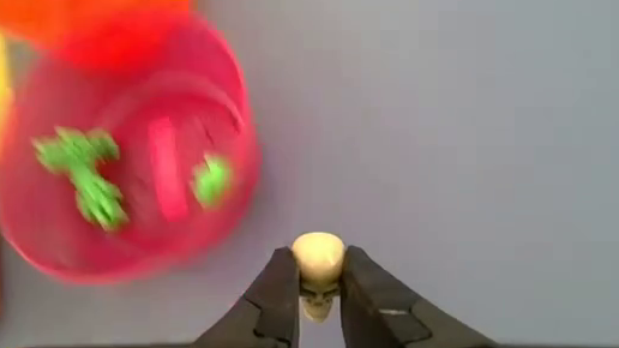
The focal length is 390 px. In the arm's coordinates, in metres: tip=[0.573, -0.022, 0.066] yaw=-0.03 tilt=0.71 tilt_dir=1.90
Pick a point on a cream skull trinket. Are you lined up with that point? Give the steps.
Cream skull trinket: pixel (318, 270)
Going straight down, the gripper lands at: (319, 272)
Gap right in the image ~ 0.002 m
Gap up in the image ~ -0.001 m
Image right, in the arm's axes = (cos(yaw), sin(yaw)) = (cos(-0.03), sin(-0.03)) = (1.000, -0.030)
Image up, in the arm's axes = (-sin(yaw), cos(yaw)) = (0.030, 1.000)
Move = gap right * image right + gap up * image up = 0.002 * (1.000, -0.030) + (-0.001) * (0.030, 1.000) = (0.002, -0.001) m
New position = tip + move = (0.573, -0.022) + (0.002, -0.001) = (0.575, -0.023) m
Distance to move = sqrt(0.002**2 + (-0.001)**2) = 0.002 m
Lined up (within 0.02 m)? 0.002 < 0.02, so yes
